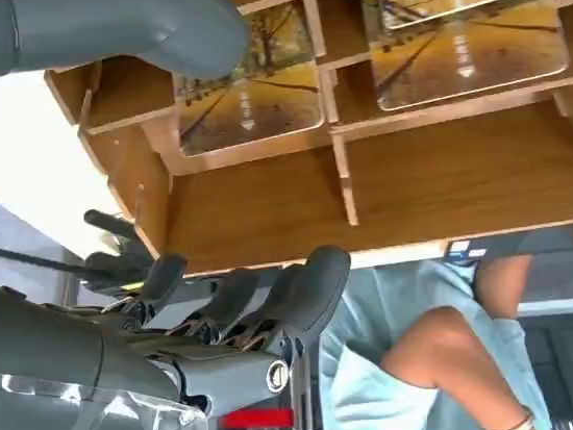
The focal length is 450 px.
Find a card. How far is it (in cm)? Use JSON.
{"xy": [257, 105], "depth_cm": 16.2}
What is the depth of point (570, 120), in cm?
19.7
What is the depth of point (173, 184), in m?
0.256
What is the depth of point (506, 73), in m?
0.137
